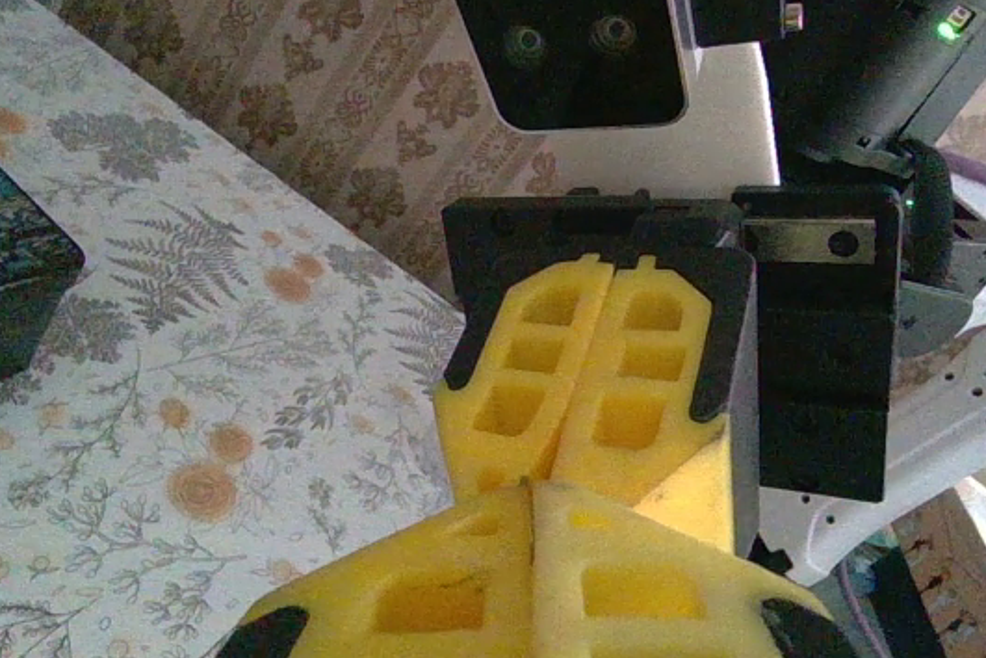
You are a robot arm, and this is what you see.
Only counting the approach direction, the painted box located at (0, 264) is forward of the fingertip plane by 23.5 centimeters.
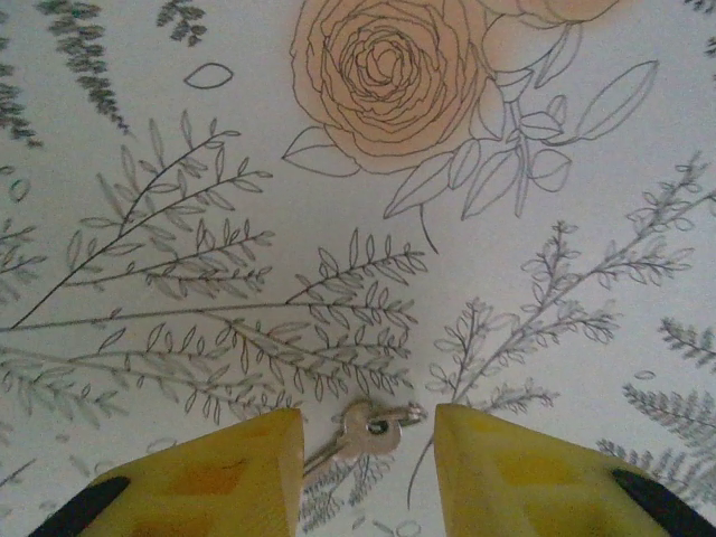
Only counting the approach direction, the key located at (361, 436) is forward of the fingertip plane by 1.2 centimeters.
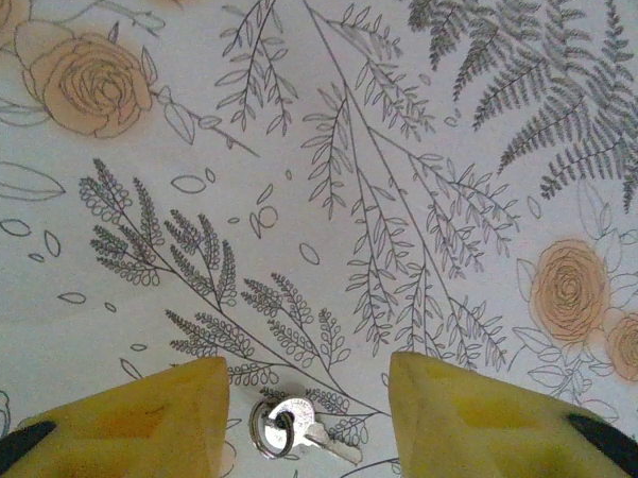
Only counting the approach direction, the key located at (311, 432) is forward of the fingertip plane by 1.2 centimeters.
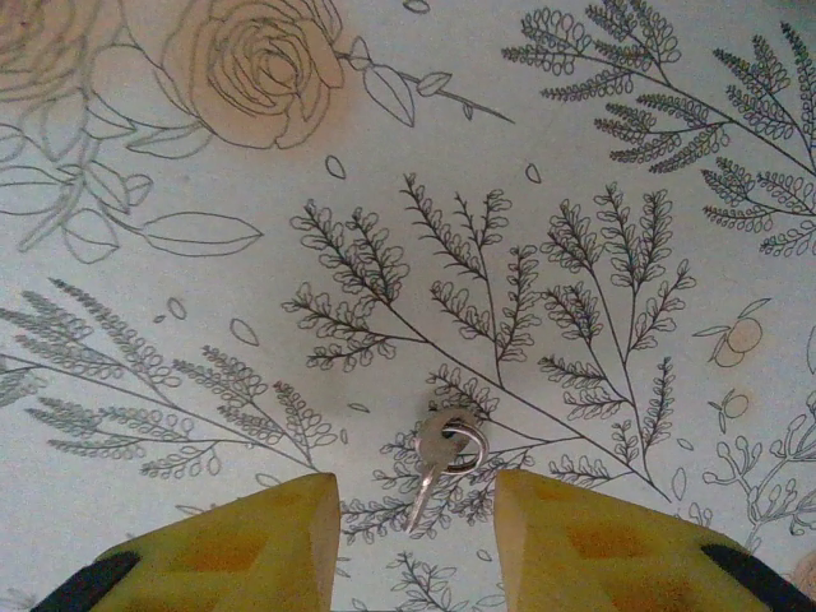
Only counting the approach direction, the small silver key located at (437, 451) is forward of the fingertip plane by 2.1 centimeters.
